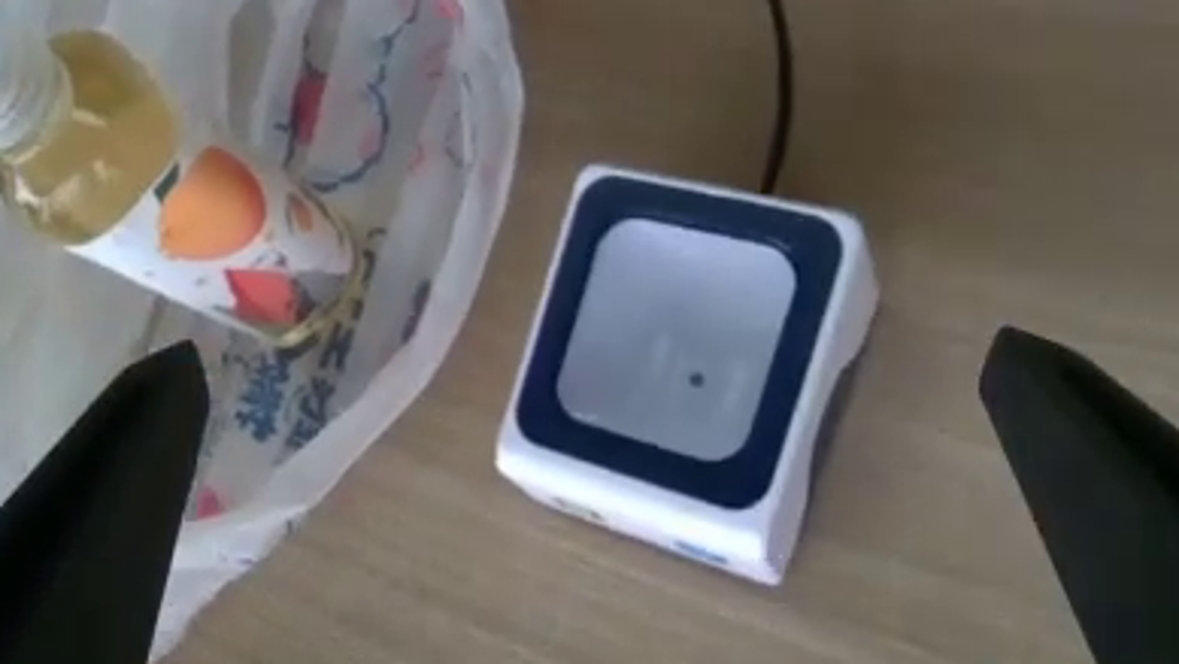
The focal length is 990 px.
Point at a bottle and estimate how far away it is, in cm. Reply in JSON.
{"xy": [159, 201], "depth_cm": 32.3}
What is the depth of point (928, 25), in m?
0.370
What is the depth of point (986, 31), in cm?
36.2
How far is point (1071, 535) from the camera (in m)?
0.101
